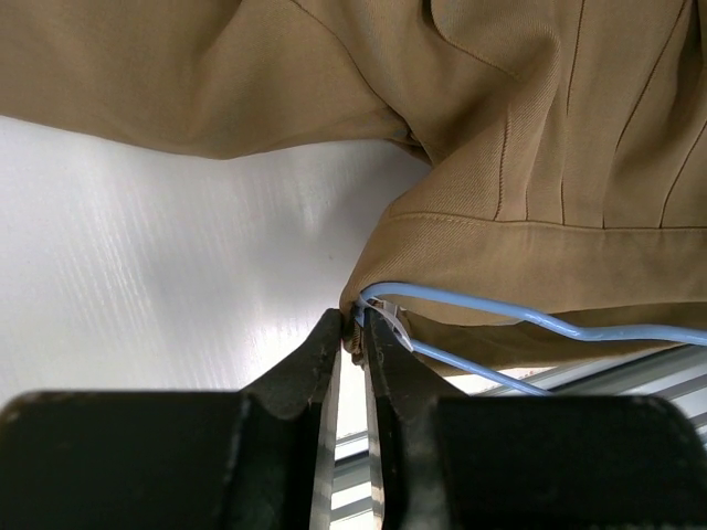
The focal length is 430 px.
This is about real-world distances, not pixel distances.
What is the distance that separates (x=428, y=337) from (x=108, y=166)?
0.16 metres

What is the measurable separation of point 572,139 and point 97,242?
218 mm

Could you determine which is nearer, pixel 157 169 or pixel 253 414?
pixel 253 414

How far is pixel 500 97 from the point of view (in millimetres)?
174

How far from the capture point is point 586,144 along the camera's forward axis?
0.20 metres

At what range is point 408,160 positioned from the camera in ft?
0.72

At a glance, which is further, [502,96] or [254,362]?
[254,362]

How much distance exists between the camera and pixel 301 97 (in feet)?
0.58

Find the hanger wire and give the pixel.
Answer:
[552, 325]

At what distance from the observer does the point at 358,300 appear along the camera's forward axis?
14.0 cm

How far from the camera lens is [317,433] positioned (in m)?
0.07

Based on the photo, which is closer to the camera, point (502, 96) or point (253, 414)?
point (253, 414)

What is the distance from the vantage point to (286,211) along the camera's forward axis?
0.683 feet

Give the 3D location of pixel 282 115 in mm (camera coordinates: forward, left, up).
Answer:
(178, 31, 63)

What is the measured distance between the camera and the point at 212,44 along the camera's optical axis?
0.551 feet

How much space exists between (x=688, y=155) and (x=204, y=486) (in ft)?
0.86

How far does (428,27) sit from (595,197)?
111 millimetres

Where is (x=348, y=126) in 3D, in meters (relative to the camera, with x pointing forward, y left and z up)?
(0.192, 0.004, 0.063)
